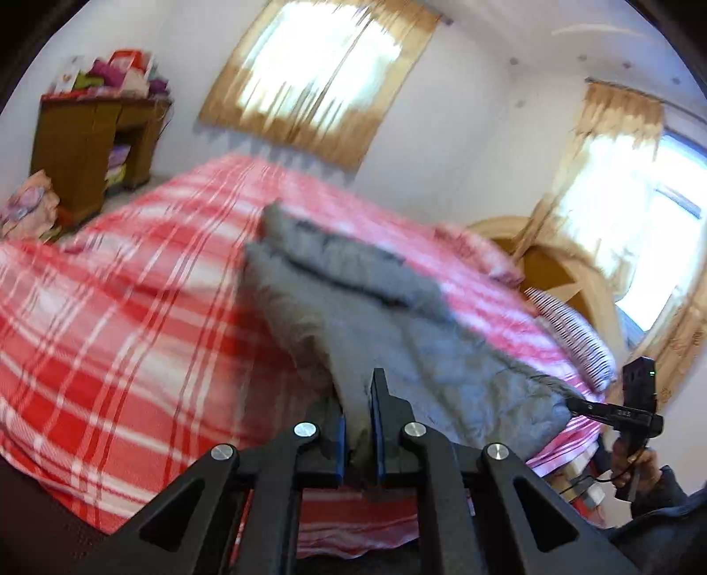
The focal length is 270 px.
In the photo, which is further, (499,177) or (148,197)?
(499,177)

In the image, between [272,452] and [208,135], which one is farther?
[208,135]

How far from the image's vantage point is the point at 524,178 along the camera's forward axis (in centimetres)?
163.5

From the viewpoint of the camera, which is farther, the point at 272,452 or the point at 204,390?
the point at 204,390

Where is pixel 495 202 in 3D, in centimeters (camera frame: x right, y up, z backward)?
(112.9, 81.8, -187.8)

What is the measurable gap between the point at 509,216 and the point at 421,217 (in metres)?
1.048

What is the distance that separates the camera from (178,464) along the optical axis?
134 mm

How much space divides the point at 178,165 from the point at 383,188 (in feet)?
6.315

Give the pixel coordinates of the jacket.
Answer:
(354, 304)

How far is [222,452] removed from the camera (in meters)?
0.066

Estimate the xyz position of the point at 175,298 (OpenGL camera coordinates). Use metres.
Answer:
(-0.208, 0.006, -0.261)

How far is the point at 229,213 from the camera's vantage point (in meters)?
0.517

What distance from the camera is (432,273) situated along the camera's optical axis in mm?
882

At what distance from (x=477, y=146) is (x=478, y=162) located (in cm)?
23.8

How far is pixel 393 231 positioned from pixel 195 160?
190.9 centimetres

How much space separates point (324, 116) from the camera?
184.8 centimetres

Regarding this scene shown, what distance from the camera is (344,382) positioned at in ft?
0.376

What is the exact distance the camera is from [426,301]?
55.0 cm
